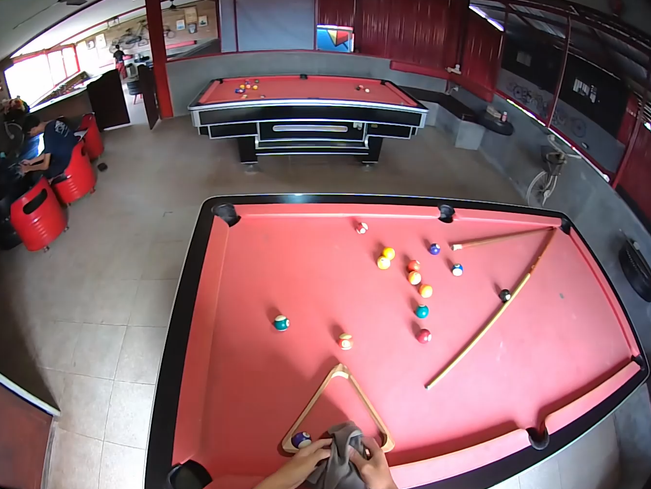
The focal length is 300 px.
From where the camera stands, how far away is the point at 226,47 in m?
3.31

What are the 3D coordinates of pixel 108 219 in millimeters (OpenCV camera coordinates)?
(-1906, -254, 2130)

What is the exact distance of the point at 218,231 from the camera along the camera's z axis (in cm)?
107.8

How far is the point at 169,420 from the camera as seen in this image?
56.5 cm

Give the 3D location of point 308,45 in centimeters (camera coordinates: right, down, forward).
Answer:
(-12.8, -268.0, 336.5)

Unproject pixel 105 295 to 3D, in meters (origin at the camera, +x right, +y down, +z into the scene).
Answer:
(-1.496, 0.338, 1.617)

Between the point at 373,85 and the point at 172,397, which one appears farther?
the point at 373,85

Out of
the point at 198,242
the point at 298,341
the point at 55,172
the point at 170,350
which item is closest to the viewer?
the point at 170,350

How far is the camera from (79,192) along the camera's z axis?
227.3 cm

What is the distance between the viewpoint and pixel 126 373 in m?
1.29

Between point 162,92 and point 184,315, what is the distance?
3970 mm

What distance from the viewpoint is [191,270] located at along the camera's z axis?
915 mm

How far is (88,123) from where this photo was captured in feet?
8.41

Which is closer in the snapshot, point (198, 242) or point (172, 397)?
point (172, 397)

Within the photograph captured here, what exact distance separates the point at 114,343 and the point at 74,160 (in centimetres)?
198.9

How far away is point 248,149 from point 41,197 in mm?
1956

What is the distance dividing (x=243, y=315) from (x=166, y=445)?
44.8cm

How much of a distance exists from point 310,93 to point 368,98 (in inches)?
19.93

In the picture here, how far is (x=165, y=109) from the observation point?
3.53m

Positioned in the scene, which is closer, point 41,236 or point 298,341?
point 298,341

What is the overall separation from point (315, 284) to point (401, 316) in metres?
0.30

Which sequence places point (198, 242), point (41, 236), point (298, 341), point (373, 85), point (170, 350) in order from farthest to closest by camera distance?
point (373, 85), point (41, 236), point (198, 242), point (298, 341), point (170, 350)

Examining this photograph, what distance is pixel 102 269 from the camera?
177.8cm
